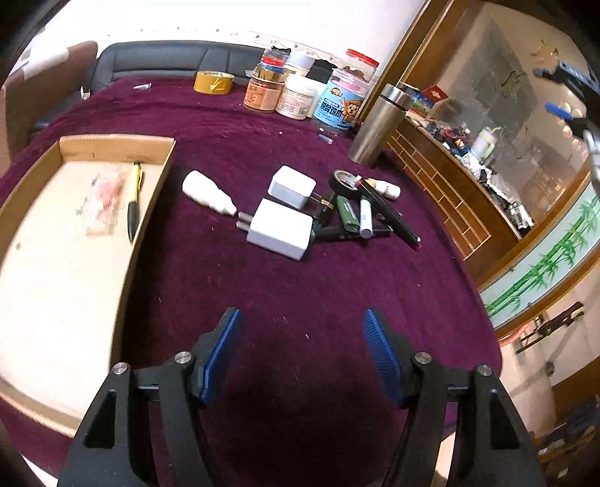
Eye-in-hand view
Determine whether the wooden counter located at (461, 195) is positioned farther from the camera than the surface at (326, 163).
yep
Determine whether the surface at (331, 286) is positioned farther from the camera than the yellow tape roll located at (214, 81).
nope
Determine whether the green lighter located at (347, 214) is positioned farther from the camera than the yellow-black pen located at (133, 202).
yep
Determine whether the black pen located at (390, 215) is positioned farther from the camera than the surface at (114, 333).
yep
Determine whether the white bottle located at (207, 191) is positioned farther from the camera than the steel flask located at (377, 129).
nope
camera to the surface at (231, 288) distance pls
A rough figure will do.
18cm
